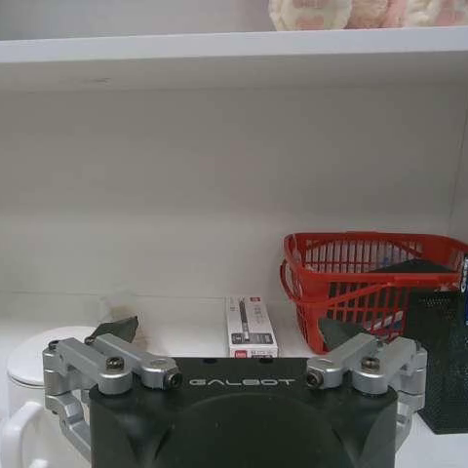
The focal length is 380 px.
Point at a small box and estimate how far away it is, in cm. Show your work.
Location: (250, 331)
Endpoints: (228, 328), (271, 325)
Span in pixels = sqrt((271 - 228)^2 + (328 - 325)^2) = 43 px
Actual span: about 5.8 cm
Distance from the camera = focal length * actual span / span in pixels = 380 * 5.8 / 43 = 51.3 cm
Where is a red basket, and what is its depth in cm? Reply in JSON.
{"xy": [310, 282], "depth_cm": 43.9}
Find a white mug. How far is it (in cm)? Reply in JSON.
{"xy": [33, 443], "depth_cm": 28.4}
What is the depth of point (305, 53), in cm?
31.0
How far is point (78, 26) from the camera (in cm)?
54.5
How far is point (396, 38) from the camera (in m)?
0.301
